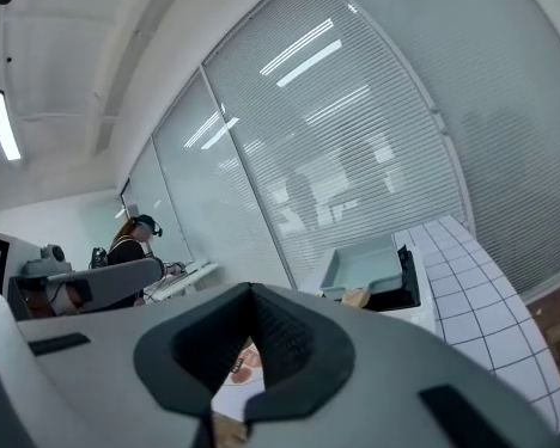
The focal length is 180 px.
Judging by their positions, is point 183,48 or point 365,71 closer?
point 365,71

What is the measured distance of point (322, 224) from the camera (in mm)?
1042

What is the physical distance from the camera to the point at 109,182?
270.1cm

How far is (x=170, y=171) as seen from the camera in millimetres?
1619

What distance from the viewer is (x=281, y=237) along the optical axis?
121.1cm

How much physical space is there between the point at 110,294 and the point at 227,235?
4.558 ft

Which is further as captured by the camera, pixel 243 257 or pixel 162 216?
pixel 162 216

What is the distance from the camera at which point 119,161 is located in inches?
92.23

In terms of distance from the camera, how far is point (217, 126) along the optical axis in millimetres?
1176

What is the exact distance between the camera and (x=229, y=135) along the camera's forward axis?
3.783 feet

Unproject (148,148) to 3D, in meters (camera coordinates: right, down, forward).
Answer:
(-1.574, -0.884, 1.715)

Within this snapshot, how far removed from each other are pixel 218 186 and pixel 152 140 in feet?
3.94

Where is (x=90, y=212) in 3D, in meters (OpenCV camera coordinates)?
(-3.561, -0.104, 2.348)

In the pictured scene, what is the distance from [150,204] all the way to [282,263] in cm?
197.1

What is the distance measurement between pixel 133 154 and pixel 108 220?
1.73 metres

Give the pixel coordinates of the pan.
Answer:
(363, 263)

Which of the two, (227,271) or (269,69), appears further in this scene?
(227,271)

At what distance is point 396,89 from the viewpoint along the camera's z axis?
0.63 m
